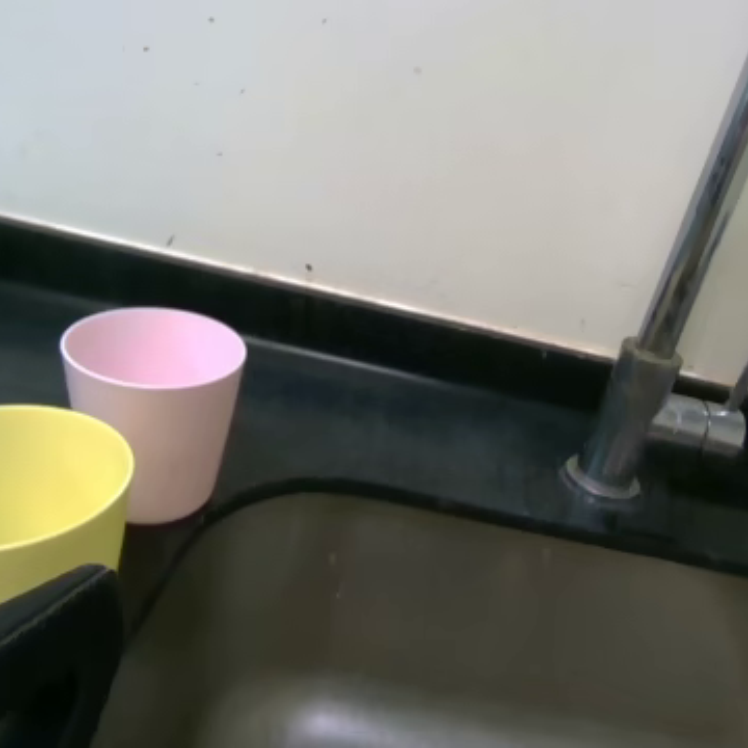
Forward gap along the approach axis between gripper tips and the pink cup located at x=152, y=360? -> It's 8.2 inches.
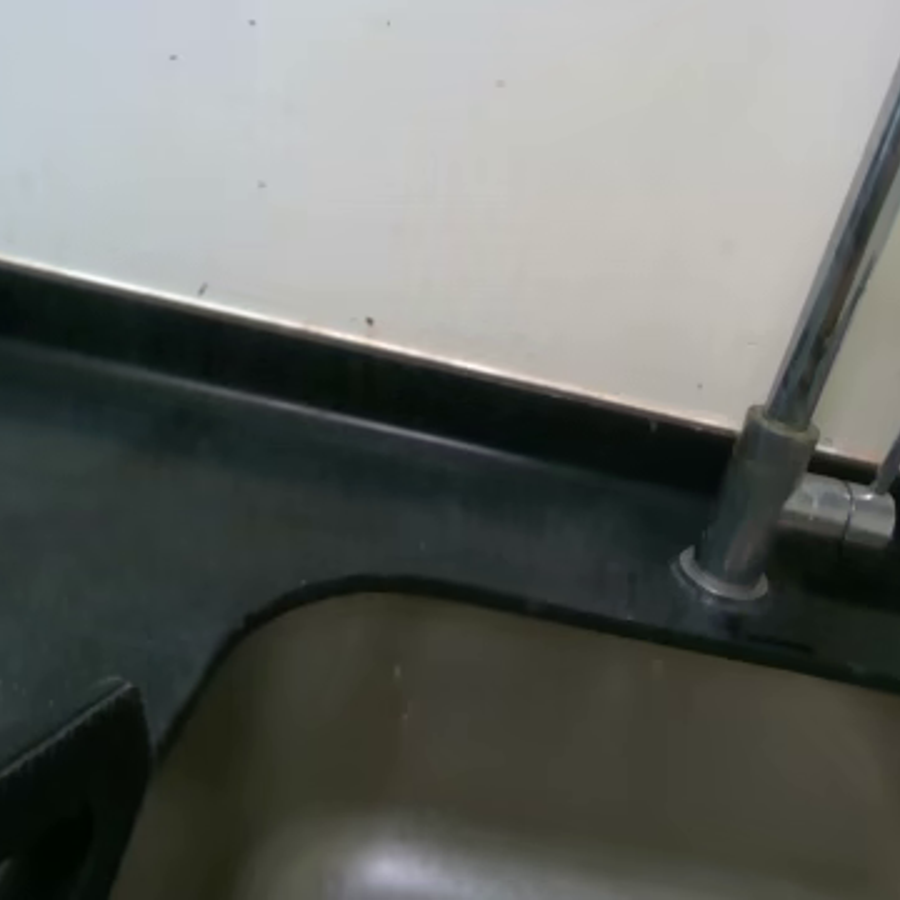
Forward gap along the approach axis between gripper tips and the faucet located at x=773, y=496? -> It's 10.6 inches.
